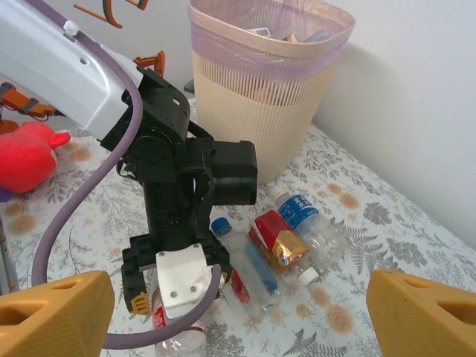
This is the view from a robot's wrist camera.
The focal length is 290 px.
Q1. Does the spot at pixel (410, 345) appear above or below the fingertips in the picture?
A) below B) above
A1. A

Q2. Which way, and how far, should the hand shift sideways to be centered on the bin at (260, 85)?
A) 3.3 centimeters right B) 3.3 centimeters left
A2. A

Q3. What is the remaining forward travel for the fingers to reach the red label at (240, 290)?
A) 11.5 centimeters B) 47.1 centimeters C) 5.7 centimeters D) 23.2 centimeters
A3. D

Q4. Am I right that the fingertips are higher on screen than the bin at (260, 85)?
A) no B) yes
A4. A

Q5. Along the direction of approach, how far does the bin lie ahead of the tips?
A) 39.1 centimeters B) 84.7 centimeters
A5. A

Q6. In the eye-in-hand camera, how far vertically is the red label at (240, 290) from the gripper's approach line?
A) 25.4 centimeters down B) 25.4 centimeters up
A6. A

